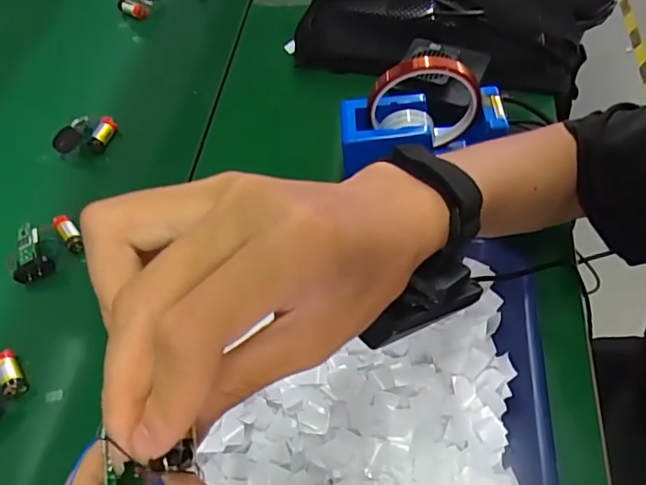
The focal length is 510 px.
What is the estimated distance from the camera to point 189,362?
0.437ft

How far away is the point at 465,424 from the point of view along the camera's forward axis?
33.0 cm

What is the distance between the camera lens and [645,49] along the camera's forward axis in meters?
1.68

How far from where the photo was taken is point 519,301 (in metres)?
0.36

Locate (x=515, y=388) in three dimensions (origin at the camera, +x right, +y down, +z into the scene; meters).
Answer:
(0.126, 0.095, 0.330)

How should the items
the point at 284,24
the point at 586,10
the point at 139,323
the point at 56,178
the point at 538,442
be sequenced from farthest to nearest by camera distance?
the point at 586,10, the point at 284,24, the point at 56,178, the point at 538,442, the point at 139,323

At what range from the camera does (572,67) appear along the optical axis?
1.706 ft

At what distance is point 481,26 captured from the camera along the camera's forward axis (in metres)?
0.47

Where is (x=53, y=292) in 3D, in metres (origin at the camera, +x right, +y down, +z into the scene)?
(-0.244, 0.045, 0.459)

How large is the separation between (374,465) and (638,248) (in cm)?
23.8

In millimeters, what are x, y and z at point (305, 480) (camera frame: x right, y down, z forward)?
(-11, 153, 325)

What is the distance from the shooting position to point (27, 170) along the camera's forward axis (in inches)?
20.09

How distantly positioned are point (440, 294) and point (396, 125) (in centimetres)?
19.7

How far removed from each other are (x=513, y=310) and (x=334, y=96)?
32.2 cm

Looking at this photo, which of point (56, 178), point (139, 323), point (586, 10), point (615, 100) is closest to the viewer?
point (139, 323)

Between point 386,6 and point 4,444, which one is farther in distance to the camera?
point 386,6

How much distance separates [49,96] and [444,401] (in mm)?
574

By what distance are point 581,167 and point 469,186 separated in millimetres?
137

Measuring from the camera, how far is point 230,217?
0.517ft

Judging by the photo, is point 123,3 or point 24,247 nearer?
point 24,247

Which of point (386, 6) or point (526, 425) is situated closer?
point (526, 425)

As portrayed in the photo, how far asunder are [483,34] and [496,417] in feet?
1.11

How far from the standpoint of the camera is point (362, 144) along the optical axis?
1.302 ft
